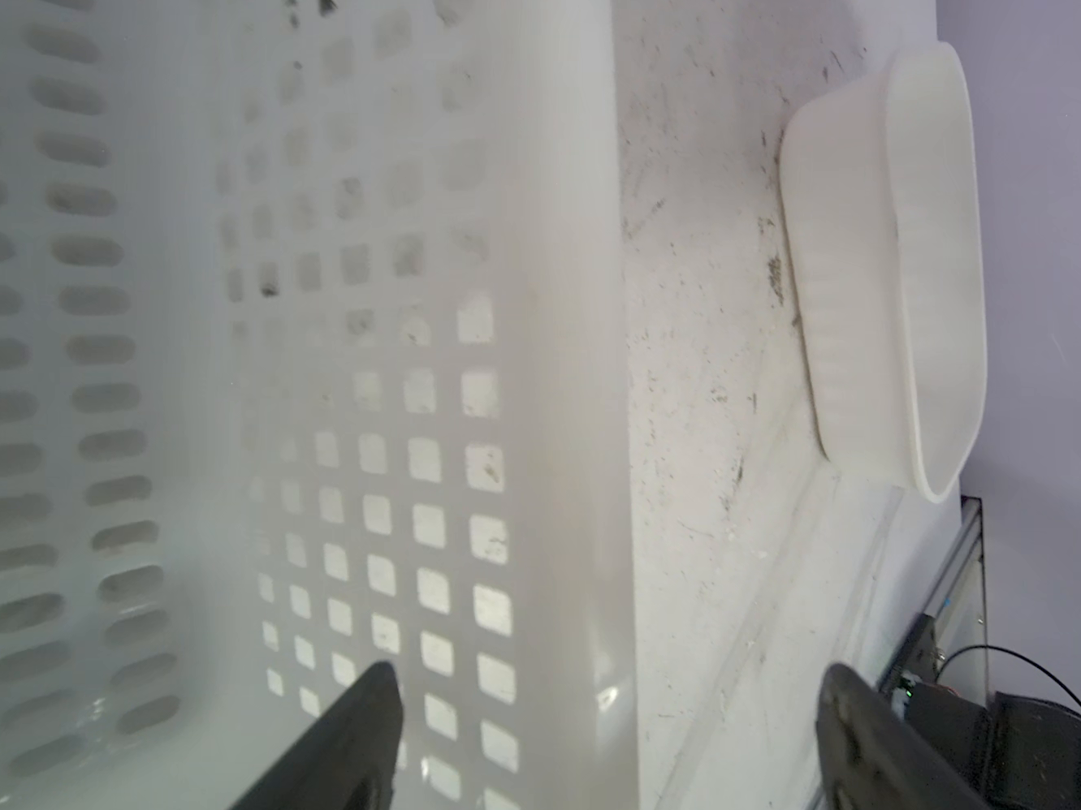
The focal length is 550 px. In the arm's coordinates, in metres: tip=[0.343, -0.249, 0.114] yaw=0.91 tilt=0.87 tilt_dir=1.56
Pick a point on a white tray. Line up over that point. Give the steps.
White tray: at (863, 243)
Where the gripper would land: (387, 574)
Offset right in the picture ≈ 0.223 m
Offset up in the picture ≈ 0.121 m
Picture right, in the arm's axes = (cos(yaw), sin(yaw)) = (cos(0.91), sin(0.91)) = (0.614, 0.790)
Picture up, in the arm's axes = (-sin(yaw), cos(yaw)) = (-0.790, 0.614)
Move = offset right * picture right + offset up * picture up = 0.223 * (0.614, 0.790) + 0.121 * (-0.790, 0.614) = (0.041, 0.250) m
New position = tip + move = (0.343, -0.249) + (0.041, 0.250) = (0.384, 0.001) m
Distance to move = sqrt(0.041^2 + 0.250^2) = 0.253 m
Lined up already (within 0.02 m)? 0.253 >= 0.02, so no
